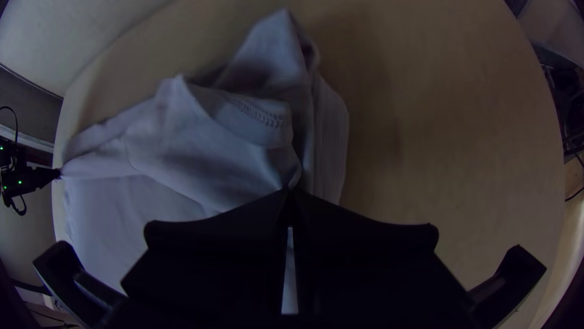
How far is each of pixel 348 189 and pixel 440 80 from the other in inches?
4.69

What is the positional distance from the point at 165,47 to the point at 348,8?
0.767ft

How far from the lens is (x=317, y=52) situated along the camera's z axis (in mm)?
157

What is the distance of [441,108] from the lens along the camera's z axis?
0.13 metres

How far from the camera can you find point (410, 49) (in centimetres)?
14.9

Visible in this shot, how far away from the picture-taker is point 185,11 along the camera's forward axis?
239 millimetres

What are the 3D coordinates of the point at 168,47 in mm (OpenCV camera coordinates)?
(-162, -121, 224)

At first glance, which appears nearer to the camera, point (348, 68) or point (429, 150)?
point (429, 150)

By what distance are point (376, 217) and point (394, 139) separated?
56mm

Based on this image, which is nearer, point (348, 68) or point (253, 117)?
point (253, 117)

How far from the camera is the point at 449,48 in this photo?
0.14m

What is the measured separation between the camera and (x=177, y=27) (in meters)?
0.23

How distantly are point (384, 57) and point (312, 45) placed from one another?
6.1 cm

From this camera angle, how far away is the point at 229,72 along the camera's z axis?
0.16m

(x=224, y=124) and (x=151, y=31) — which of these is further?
(x=151, y=31)

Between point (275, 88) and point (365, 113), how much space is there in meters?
0.07

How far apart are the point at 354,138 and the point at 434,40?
12.7 centimetres

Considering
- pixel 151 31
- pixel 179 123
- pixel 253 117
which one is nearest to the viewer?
pixel 253 117

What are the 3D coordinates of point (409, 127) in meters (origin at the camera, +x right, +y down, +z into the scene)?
(0.088, -0.009, 0.137)

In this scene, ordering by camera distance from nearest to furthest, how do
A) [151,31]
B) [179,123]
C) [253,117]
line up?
[253,117] < [179,123] < [151,31]

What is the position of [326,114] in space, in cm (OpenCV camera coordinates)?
(2.3, -1.6, 13.5)

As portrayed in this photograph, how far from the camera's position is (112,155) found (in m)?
0.18

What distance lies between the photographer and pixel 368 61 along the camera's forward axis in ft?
0.51
